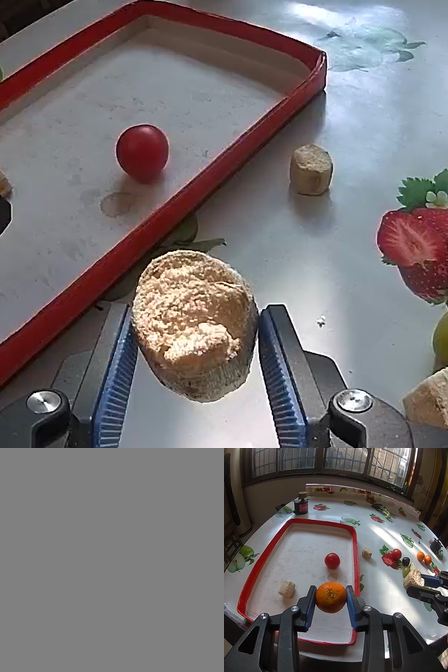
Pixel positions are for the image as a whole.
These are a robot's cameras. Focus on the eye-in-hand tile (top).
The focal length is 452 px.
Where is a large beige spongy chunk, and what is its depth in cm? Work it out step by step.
Position in the image: (192, 324)
Opposite edges: (131, 317), (254, 335)
Size in the image = sqrt((254 - 131)**2 + (335 - 317)**2) = 124 px
Physical size ~ 3.2 cm
Depth = focal length * physical size / size in the image = 452 * 3.2 / 124 = 11.7 cm
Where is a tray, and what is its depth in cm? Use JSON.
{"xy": [242, 151], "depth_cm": 25.8}
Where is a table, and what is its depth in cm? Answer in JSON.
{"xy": [378, 124], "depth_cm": 28.0}
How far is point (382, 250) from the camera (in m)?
0.221
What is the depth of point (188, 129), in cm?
30.2
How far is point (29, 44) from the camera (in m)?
0.413
